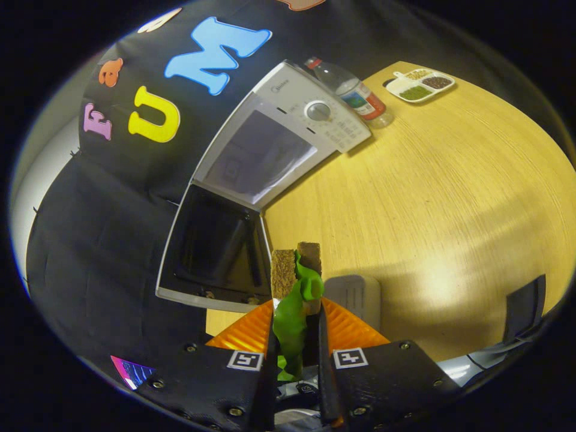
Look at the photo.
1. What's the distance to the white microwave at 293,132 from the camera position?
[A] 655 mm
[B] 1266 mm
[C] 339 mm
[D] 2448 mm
C
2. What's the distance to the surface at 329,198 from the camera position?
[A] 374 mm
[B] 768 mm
A
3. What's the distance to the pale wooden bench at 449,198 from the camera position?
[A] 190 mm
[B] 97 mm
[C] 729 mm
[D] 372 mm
A
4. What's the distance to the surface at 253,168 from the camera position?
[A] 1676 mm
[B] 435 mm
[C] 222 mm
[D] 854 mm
B
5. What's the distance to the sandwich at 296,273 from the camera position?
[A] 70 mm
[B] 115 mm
B
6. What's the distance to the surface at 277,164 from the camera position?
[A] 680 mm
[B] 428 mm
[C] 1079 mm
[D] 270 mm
B
